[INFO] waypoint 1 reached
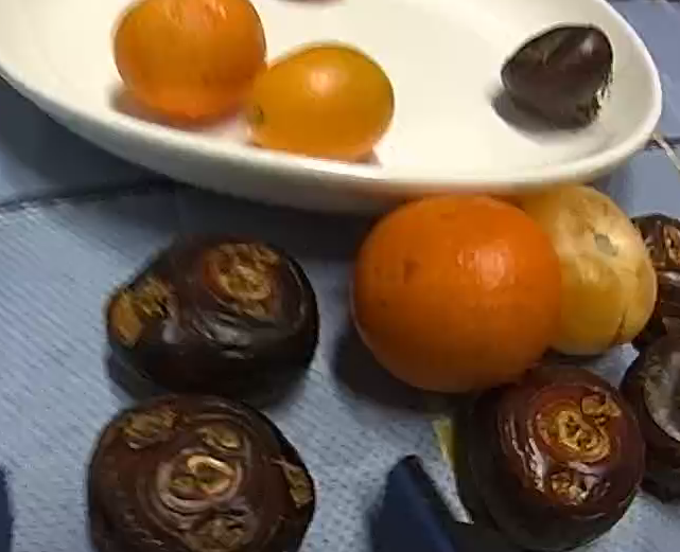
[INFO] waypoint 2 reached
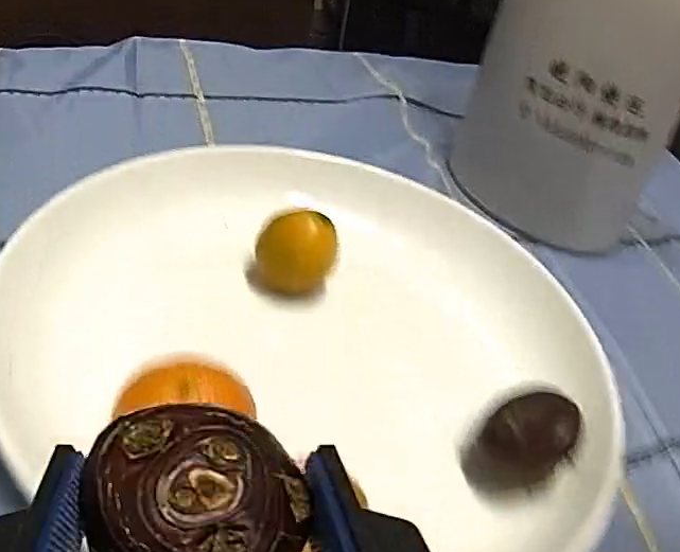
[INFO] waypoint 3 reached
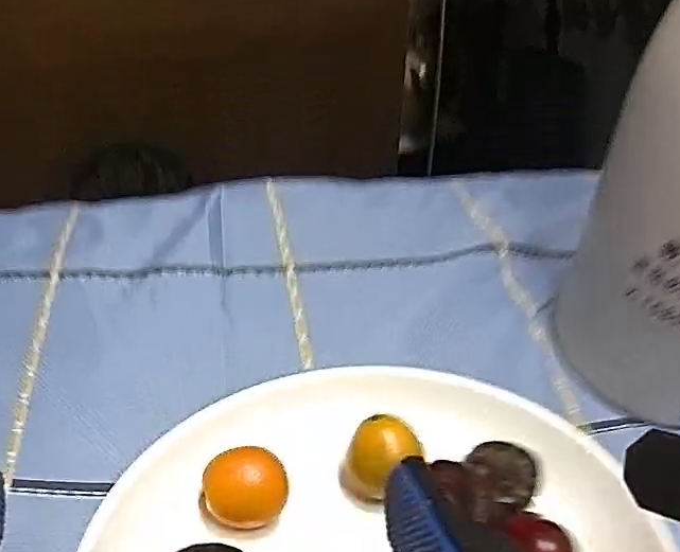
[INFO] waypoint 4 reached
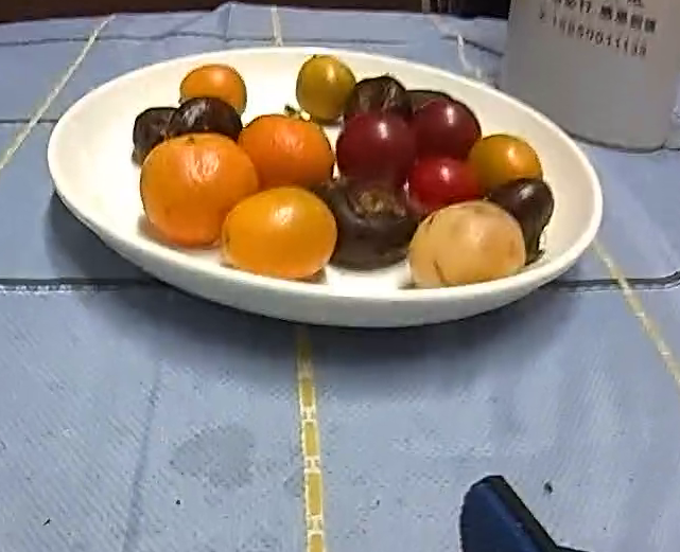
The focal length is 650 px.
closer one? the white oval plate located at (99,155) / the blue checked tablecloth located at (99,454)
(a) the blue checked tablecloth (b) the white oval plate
a
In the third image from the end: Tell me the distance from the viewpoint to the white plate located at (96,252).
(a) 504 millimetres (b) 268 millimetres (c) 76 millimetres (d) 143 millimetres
b
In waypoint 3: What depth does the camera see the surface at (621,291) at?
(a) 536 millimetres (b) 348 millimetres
b
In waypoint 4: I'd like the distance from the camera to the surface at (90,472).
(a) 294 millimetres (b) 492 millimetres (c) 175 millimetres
c
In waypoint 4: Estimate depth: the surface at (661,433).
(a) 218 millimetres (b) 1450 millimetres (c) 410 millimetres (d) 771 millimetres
a
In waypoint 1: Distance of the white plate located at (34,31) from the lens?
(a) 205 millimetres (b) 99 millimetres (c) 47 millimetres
a
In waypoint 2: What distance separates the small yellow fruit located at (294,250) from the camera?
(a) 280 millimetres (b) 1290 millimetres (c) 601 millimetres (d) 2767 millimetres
a
